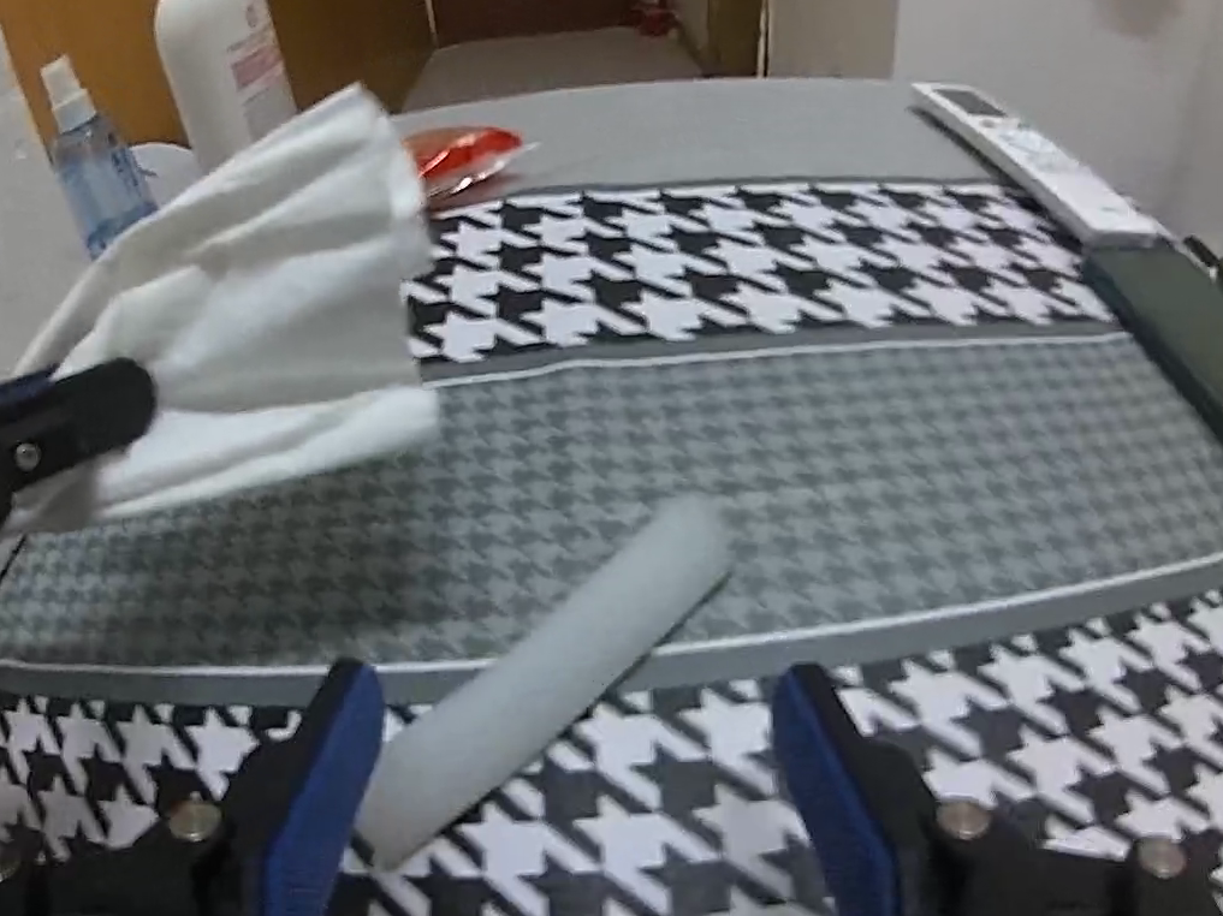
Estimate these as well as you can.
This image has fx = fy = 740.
I'd like the distance from the camera to the pale foam stick at pixel (470, 743).
A: 8.7 cm
B: 24.1 cm
C: 14.5 cm
C
In the real world, how wide is the pale foam stick at pixel (470, 743)?
A: 2.1 cm
B: 4.0 cm
A
How far apart, point to point, are the remote at pixel (1086, 206) and the pale foam stick at pixel (470, 743)?
A: 12.2 cm
B: 34.2 cm
C: 20.4 cm
B
How far into the scene is the remote, counting from the camera?
A: 13.5 cm
B: 26.7 cm
C: 6.9 cm
B
